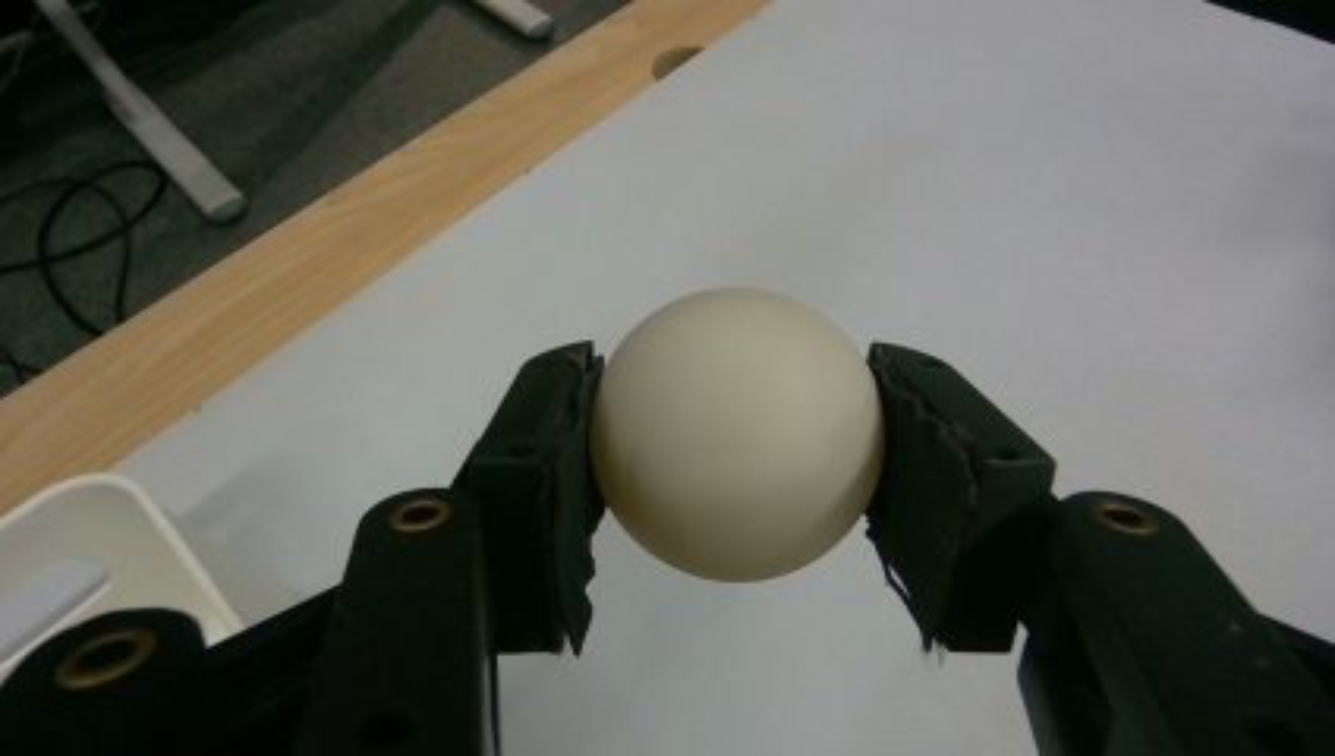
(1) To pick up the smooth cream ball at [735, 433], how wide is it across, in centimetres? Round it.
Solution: 4 cm
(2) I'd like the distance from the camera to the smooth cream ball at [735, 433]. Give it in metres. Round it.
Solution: 0.08 m
